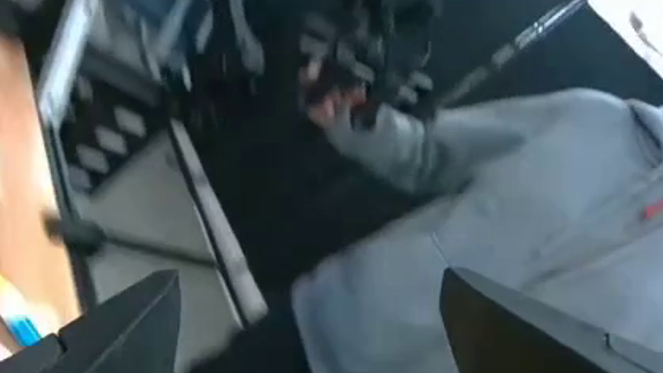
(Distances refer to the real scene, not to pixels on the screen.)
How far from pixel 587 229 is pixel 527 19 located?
5.024 ft

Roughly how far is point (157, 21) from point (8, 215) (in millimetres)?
1629

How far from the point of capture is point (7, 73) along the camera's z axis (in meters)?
0.492

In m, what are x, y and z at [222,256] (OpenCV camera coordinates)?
(-0.480, 0.307, 2.210)

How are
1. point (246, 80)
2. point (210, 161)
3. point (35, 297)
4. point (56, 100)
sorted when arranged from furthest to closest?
point (210, 161) → point (246, 80) → point (56, 100) → point (35, 297)

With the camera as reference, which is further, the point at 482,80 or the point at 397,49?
the point at 482,80

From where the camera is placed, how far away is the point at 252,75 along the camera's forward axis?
71.2 centimetres

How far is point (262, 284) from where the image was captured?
7.174ft

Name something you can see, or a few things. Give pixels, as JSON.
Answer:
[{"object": "grey hoodie", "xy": [521, 232]}]

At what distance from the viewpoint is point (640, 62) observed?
1.770m

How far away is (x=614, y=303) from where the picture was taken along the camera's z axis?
0.579 meters

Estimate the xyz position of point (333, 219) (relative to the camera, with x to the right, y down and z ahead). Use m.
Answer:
(0.003, 0.137, 2.112)

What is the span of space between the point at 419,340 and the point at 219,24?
0.499 metres

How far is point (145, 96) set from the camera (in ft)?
2.205

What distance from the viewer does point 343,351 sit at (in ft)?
2.367

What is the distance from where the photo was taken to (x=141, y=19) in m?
1.787

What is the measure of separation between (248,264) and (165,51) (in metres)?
0.954

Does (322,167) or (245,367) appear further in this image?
(322,167)
